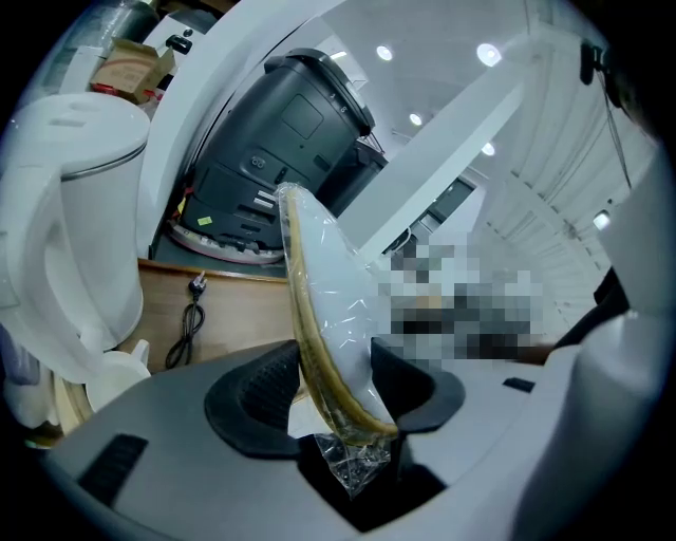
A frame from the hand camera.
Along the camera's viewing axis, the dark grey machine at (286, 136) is 20.1 inches out.
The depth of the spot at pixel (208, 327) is 9.0 inches.
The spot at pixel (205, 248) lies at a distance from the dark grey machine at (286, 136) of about 24.1 inches.
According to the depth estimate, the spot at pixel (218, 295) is 11.0 inches from the camera.
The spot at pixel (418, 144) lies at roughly 24.7 inches from the camera.
